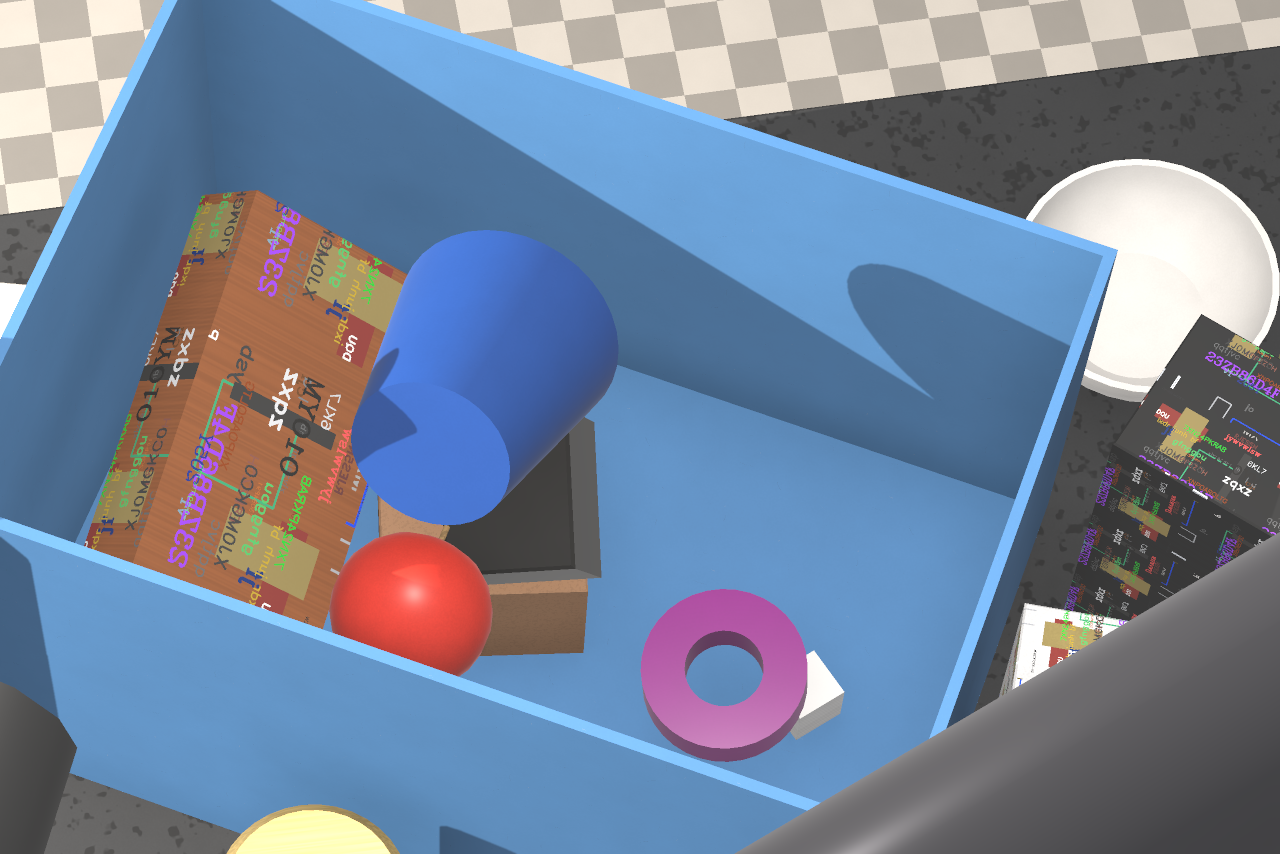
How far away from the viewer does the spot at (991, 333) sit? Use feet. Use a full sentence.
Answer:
Looking through the camera, the spot at (991, 333) is about 6.0 feet away.
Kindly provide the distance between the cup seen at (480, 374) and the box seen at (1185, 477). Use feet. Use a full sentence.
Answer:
The distance from the cup seen at (480, 374) to the box seen at (1185, 477) is 0.9 feet.
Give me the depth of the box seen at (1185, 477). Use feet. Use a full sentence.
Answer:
The box seen at (1185, 477) sits 5.7 feet from the camera.
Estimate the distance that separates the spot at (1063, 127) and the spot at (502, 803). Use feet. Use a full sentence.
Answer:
In the real scene, the spot at (1063, 127) and the spot at (502, 803) are separated by 1.5 feet, point to point.
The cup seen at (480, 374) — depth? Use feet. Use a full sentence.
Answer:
The estimated depth of the cup seen at (480, 374) from the camera is 5.5 feet.
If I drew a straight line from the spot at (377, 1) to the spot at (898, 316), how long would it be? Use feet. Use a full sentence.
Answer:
The vector from the spot at (377, 1) to the spot at (898, 316) has a length of 3.8 feet.
